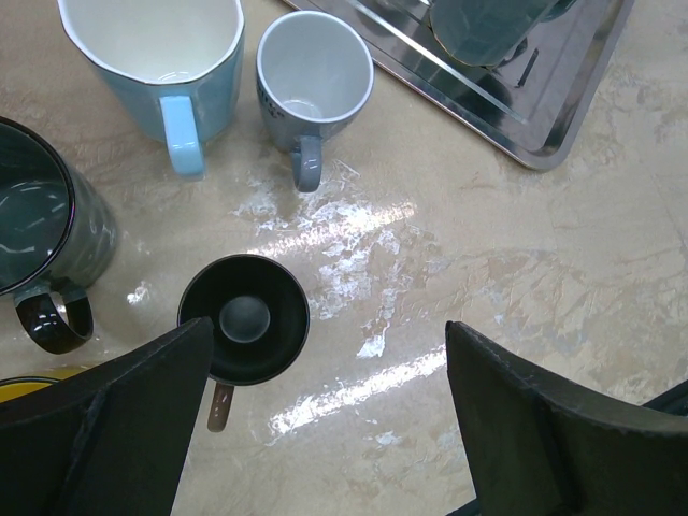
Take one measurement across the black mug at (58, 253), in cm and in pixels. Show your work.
Real size ≈ 9.8 cm
Edge pixels: (58, 153), (58, 353)
Size in pixels = 353 − 153 = 200 px
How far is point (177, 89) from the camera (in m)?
0.20
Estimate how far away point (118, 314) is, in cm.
27.8
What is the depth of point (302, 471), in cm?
29.5
